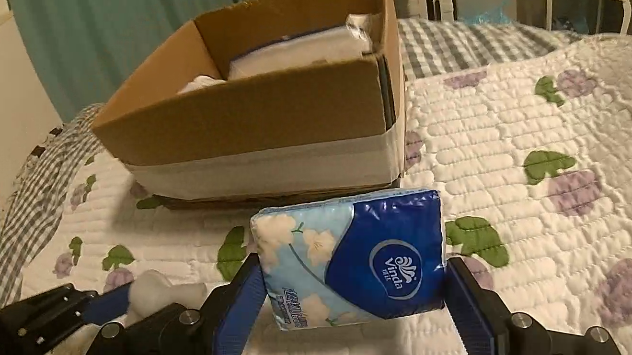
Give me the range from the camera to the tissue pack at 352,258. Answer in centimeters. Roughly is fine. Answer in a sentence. Looking through the camera, the tissue pack at 352,258 is about 10 centimeters away.
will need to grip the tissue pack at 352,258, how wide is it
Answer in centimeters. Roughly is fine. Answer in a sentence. The width of the tissue pack at 352,258 is 6 centimeters.
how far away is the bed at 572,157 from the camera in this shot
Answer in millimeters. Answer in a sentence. The bed at 572,157 lies at roughly 183 millimeters from the camera.
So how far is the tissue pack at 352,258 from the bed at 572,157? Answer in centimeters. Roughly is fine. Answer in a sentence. Measured point to point, the tissue pack at 352,258 and the bed at 572,157 are 20 centimeters apart.
